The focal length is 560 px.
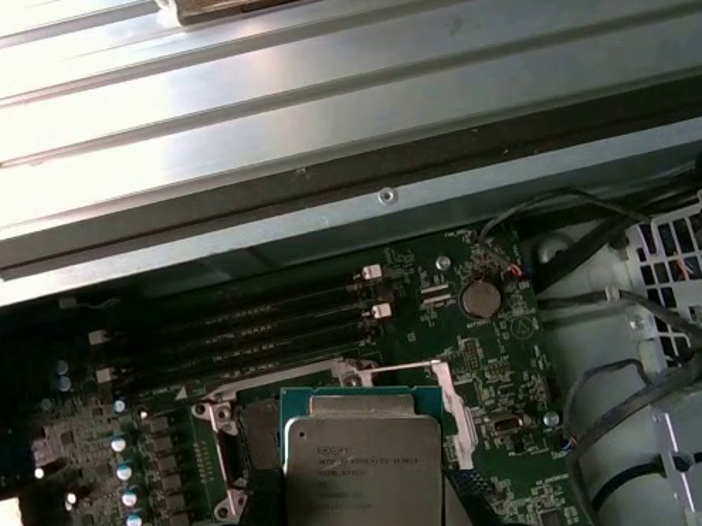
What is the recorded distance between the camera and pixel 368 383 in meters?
0.29

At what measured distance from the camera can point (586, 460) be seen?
30.6 cm

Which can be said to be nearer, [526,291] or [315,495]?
[315,495]

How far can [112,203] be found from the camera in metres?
0.31

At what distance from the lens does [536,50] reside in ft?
1.06

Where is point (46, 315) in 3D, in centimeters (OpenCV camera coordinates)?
(-15.7, 2.7, 28.2)

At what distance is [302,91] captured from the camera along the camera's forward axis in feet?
1.05

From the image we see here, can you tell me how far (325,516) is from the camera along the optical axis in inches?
5.83

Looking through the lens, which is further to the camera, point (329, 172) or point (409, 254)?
point (409, 254)

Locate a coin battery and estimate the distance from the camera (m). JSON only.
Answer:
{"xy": [484, 299], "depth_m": 0.301}

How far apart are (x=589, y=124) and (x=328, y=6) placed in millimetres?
212

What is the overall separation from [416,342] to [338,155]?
0.11 meters

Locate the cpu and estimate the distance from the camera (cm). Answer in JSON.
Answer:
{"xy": [365, 478], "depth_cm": 15.0}

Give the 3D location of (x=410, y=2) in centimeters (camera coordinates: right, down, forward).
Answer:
(3.4, -15.1, 32.7)

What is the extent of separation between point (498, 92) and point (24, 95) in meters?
0.27

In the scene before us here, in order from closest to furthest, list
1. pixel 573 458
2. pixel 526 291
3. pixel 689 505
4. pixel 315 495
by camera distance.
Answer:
pixel 315 495 → pixel 689 505 → pixel 573 458 → pixel 526 291

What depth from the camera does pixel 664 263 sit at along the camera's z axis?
11.47 inches

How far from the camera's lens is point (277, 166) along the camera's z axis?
317 millimetres

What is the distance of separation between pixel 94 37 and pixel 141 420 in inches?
8.76
